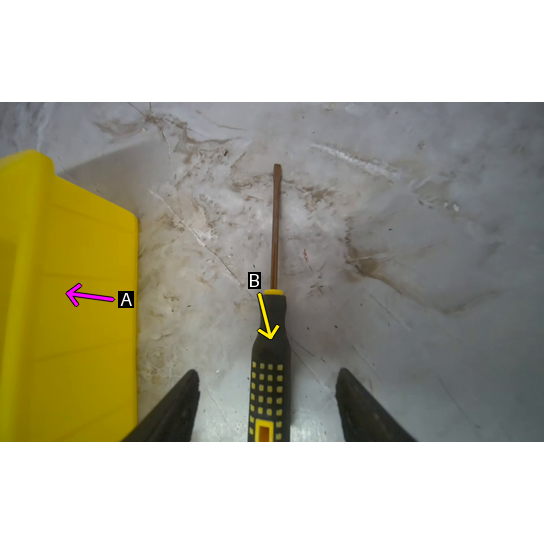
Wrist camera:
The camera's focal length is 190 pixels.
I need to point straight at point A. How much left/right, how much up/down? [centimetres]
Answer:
12.7 centimetres left, then 2.0 centimetres up.
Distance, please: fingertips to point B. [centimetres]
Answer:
About 2.9 centimetres.
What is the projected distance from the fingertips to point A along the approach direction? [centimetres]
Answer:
About 4.3 centimetres.
